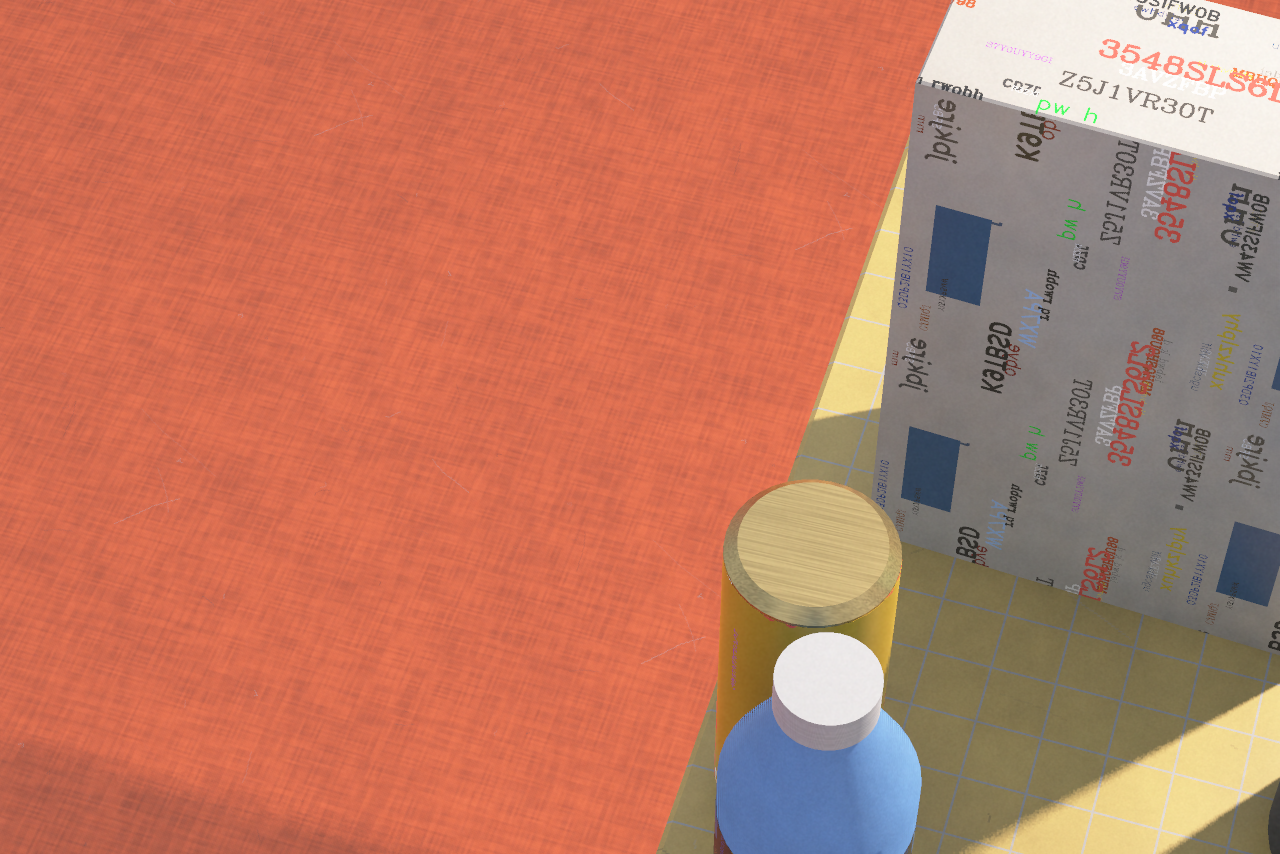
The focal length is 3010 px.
**Question:** Estimate depth: the spot at (941, 321). (in centimetres) Answer in JSON.
**Answer:** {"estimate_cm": 95.3}

**Question:** The spot at (918, 52) and the spot at (997, 16): distance? (in centimetres) Answer in JSON.
**Answer:** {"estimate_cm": 150.5}

**Question:** The spot at (505, 214) is less than 100 centimetres from camera, true? Answer in JSON.
**Answer:** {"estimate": false}

**Question:** distance from camera to the spot at (997, 16)? (in centimetres) Answer in JSON.
**Answer:** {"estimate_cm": 89.0}

**Question:** Give the range difference of the spot at (918, 52) relative to the spot at (725, 558). (in centimetres) Answer in JSON.
**Answer:** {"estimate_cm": 149.1}

